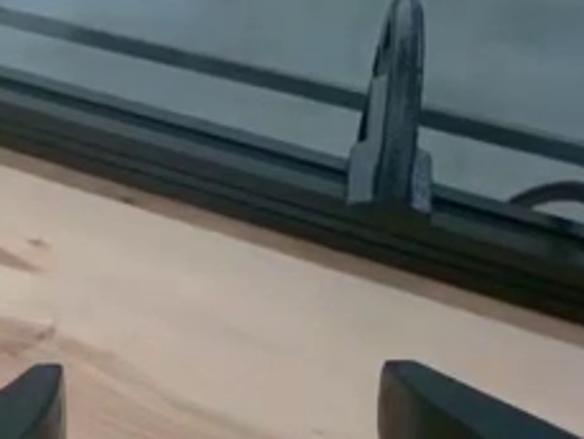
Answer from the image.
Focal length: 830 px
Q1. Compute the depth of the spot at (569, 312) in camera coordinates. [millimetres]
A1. Roughly 246 millimetres.

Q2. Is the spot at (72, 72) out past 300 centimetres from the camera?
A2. no

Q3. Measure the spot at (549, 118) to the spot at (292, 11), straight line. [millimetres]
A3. 683 millimetres

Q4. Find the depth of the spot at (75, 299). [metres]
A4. 0.228 metres from the camera.

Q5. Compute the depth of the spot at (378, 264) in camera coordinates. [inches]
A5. Approximately 10.0 inches.

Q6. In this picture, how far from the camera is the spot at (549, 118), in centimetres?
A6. Approximately 187.6 centimetres.

